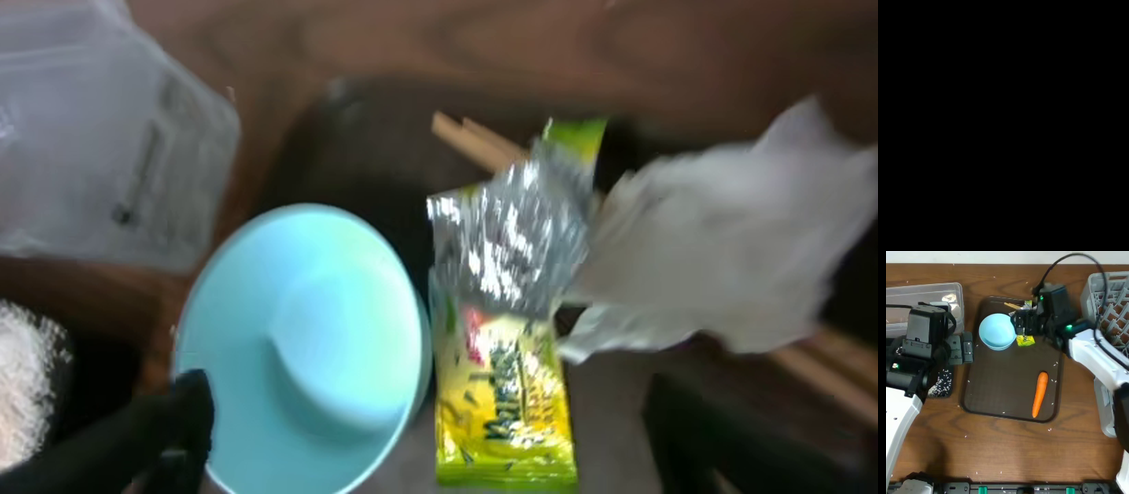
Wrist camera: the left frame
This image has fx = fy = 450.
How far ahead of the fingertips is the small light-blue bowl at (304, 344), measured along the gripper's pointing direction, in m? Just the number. 0.113
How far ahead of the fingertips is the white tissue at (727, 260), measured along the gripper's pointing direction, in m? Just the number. 0.063
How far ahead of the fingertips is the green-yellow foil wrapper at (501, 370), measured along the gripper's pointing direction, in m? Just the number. 0.076
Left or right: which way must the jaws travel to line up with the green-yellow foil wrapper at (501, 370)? right
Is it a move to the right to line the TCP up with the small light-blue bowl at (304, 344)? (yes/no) No
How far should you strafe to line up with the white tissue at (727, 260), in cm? 9.9 right
